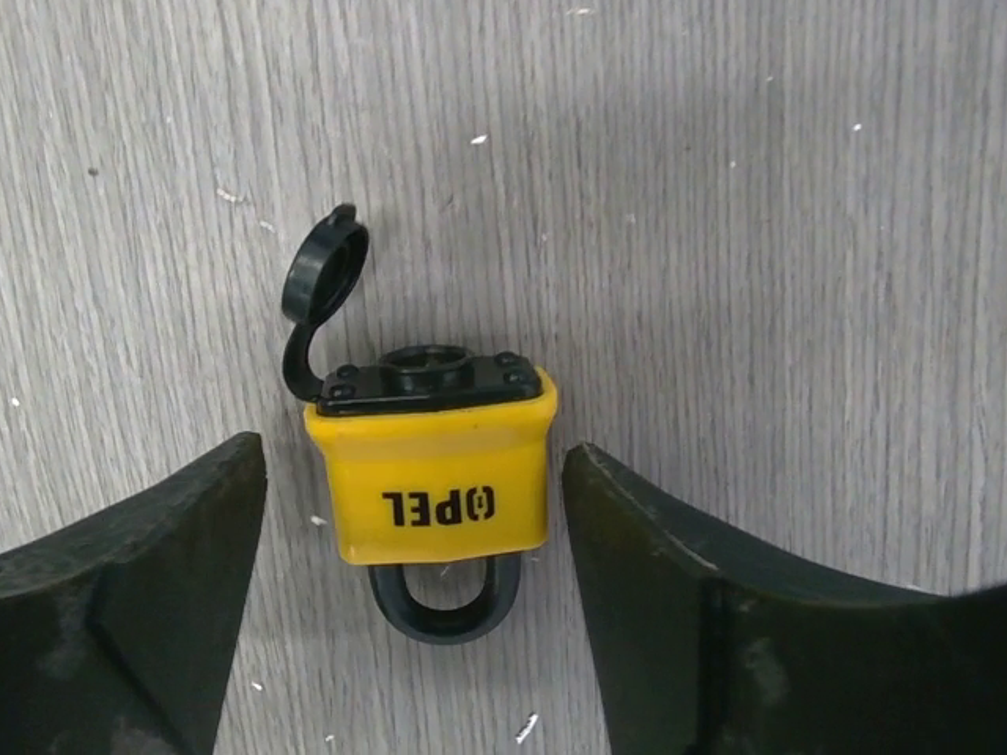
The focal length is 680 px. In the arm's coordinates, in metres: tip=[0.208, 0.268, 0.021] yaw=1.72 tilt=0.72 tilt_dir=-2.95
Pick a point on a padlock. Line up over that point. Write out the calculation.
Padlock: pixel (433, 472)
Spot straight below the gripper: (413, 456)
Offset right in the image ≈ 0.006 m
Offset up in the image ≈ 0.003 m
Image right, in the arm's axes = (cos(yaw), sin(yaw)) = (cos(1.72), sin(1.72)) = (-0.149, 0.989)
Image up, in the arm's axes = (-sin(yaw), cos(yaw)) = (-0.989, -0.149)
Move = offset right × image right + offset up × image up = 0.006 × (-0.149, 0.989) + 0.003 × (-0.989, -0.149) = (-0.004, 0.005) m
Goal = tip + move = (0.208, 0.268) + (-0.004, 0.005) = (0.204, 0.273) m
Distance to move = √((-0.004)² + 0.005²) = 0.006 m
Lined up before the move (within 0.02 m)? 0.006 < 0.02, so yes
